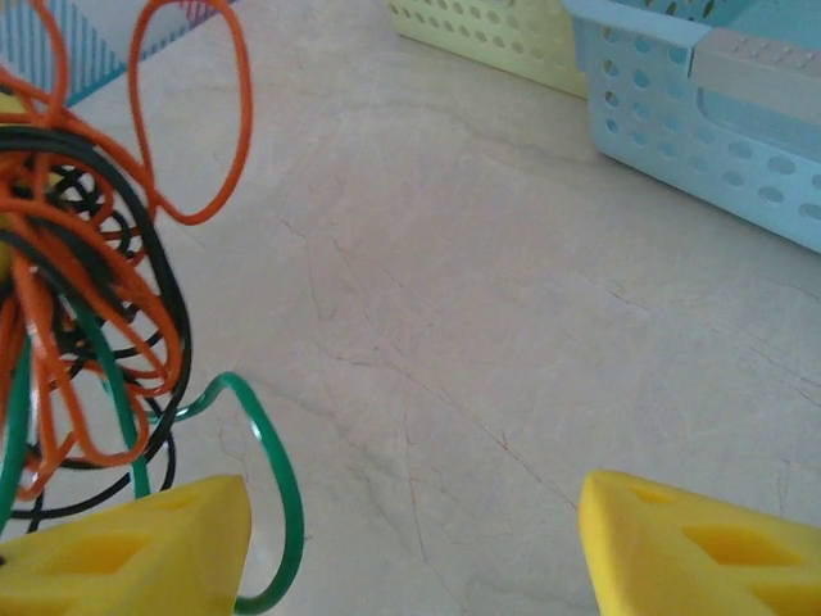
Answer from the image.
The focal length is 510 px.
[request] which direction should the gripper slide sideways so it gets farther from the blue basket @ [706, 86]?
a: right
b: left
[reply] b
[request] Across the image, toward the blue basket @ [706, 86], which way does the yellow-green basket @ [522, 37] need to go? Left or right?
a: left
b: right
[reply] b
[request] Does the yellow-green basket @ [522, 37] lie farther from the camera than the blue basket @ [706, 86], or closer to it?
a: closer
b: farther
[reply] b
